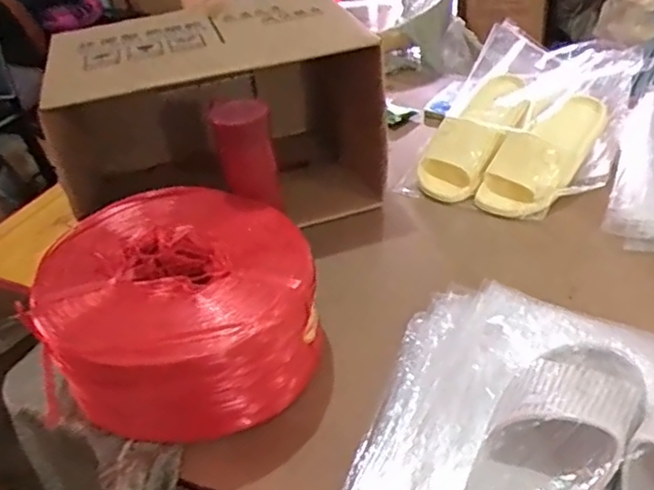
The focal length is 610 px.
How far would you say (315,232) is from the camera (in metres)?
0.853

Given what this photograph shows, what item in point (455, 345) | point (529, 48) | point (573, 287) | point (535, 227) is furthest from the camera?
point (529, 48)

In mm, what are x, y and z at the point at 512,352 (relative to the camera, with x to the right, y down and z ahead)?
(186, 108, 609)

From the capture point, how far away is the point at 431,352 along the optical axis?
2.102 feet

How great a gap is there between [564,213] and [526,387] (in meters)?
0.373

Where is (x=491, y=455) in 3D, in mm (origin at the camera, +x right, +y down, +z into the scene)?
(138, 177, 510)

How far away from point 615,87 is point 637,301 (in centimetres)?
39.1

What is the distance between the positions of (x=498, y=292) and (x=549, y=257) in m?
0.140

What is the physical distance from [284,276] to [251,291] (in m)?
0.035

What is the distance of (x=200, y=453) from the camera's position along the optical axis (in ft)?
1.962

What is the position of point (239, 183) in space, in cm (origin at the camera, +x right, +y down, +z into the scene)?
(-9.7, -6.9, 68.8)

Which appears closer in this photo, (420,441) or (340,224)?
(420,441)

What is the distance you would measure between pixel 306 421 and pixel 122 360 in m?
0.190

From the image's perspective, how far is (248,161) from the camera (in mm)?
681

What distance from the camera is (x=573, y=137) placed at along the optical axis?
0.890 meters

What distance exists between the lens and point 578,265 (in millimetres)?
771

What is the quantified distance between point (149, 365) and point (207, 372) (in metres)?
0.049

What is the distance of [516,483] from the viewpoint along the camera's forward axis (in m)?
0.481

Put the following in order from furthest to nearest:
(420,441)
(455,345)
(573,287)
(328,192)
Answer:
(328,192) → (573,287) → (455,345) → (420,441)

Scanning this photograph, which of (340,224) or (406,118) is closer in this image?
(340,224)

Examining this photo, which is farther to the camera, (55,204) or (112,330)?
(55,204)

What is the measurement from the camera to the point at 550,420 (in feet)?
1.596

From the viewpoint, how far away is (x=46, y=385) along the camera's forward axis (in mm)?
651
